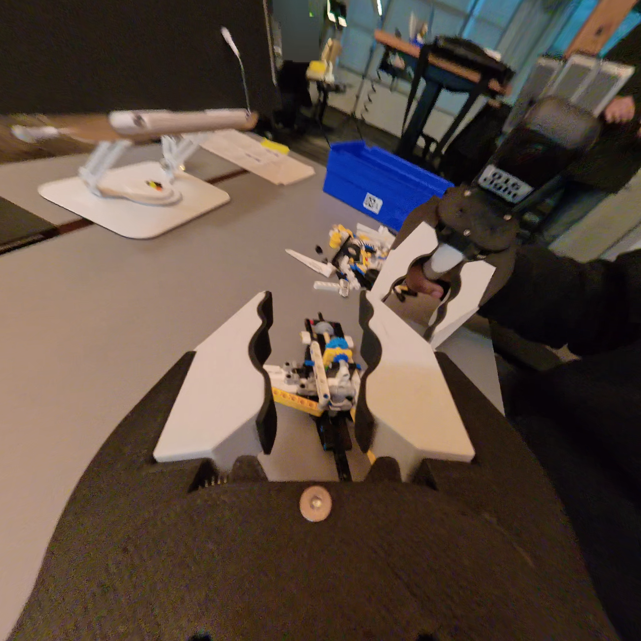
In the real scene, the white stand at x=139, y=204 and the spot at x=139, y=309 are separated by 8.5 in, point to point.
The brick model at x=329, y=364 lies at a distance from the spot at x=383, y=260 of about 12.5 in.
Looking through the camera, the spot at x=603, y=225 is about 110.1 in away.
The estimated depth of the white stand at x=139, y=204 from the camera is 15.8 in.
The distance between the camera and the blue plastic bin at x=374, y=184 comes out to 23.7 in.
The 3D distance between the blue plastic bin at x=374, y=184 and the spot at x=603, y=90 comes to 46.1 in.
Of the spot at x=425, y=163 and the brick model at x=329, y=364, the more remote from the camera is the spot at x=425, y=163.
